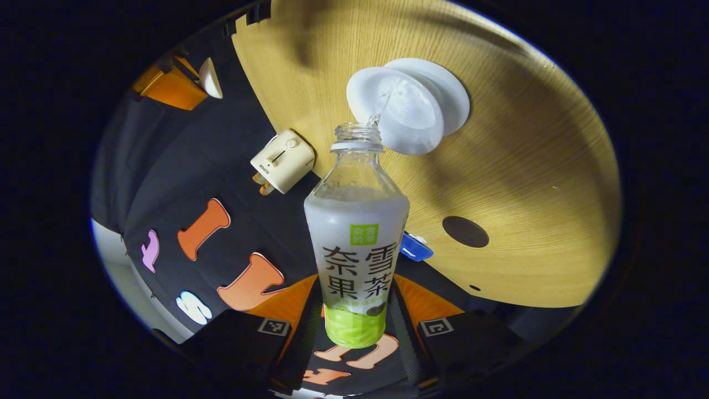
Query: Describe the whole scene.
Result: A gripper tilts a labeled plastic bottle toward a white cup on a light wooden table, and clear liquid appears to be pouring out. A cream toaster-like object, a dark round spot and a blue item are also in view. Colorful letter shapes lie on a dark surface off to the side.
Query: Any idea how far the dark round coaster seen at column 465, row 232 is from pixel column 231, row 98?
Result: A straight line from the dark round coaster seen at column 465, row 232 to pixel column 231, row 98 would be 86.9 cm long.
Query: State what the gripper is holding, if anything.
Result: The gripper is holding a clear plastic bottle with a white and green label.
Query: distance between pixel column 334, row 119 and pixel column 371, row 328?
Result: Going straight from pixel column 334, row 119 to pixel column 371, row 328 covers 34.4 cm.
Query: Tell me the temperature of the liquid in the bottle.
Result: Can't tell from the photo.
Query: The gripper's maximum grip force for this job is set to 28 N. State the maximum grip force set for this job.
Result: The maximum grip force is set to 28 N.
Query: Pixel column 489, row 158 and pixel column 310, row 288: distance?
Result: Going straight from pixel column 489, row 158 to pixel column 310, row 288 covers 21.7 cm.
Query: Not the pixel distance, the real one: how far is pixel column 217, row 275 from pixel column 426, row 196?
Result: Going straight from pixel column 217, row 275 to pixel column 426, row 196 covers 70.9 cm.
